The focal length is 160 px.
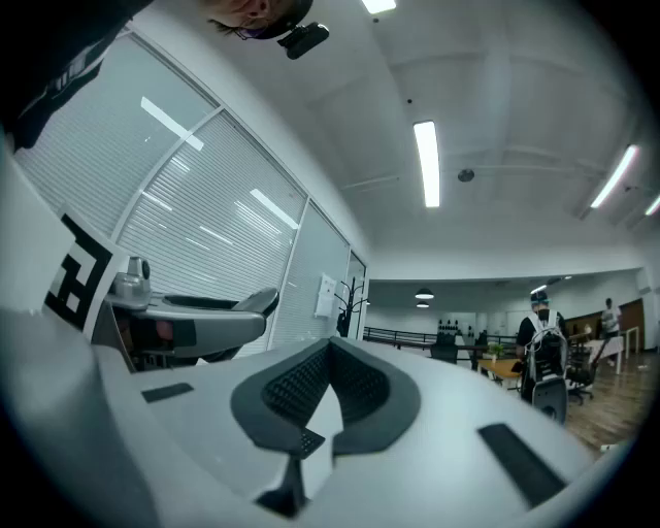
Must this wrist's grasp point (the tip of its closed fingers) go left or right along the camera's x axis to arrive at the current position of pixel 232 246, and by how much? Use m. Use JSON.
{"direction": "left", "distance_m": 0.621}

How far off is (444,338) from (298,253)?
8.302 ft

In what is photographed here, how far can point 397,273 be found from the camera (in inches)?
114.92

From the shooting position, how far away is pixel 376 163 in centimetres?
227.3

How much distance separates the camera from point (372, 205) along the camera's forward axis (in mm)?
3154

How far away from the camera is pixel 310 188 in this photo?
5.274ft

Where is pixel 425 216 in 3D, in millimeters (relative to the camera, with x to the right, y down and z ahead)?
(2110, -993, 3035)

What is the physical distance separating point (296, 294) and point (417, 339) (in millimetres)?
6930

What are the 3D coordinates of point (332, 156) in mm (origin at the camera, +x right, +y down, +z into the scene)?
(43, -1558, 2047)

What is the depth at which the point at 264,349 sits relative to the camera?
3.369 feet

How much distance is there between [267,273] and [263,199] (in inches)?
22.63

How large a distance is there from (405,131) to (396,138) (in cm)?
17.2

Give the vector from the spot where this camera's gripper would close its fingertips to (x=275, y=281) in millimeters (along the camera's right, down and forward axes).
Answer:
(-420, 106, 1079)

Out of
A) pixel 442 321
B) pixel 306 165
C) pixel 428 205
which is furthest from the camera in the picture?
pixel 442 321

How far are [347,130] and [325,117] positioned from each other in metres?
0.36

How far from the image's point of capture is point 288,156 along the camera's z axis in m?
1.32

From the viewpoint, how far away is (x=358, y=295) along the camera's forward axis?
2804 millimetres

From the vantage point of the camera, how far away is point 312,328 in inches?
60.65

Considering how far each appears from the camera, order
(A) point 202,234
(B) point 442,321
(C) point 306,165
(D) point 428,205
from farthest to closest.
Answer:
1. (B) point 442,321
2. (D) point 428,205
3. (C) point 306,165
4. (A) point 202,234

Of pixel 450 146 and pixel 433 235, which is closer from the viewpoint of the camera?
pixel 450 146

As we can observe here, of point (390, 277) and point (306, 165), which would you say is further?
point (390, 277)

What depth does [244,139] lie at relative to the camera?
0.92 meters

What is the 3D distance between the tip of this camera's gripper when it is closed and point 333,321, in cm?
191.7

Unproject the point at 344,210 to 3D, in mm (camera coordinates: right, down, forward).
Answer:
(232, -764, 2288)

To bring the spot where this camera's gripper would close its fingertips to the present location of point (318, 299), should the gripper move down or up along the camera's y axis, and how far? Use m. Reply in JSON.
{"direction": "down", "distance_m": 0.361}

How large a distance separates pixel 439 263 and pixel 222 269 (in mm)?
3227

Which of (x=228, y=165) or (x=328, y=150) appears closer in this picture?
(x=228, y=165)
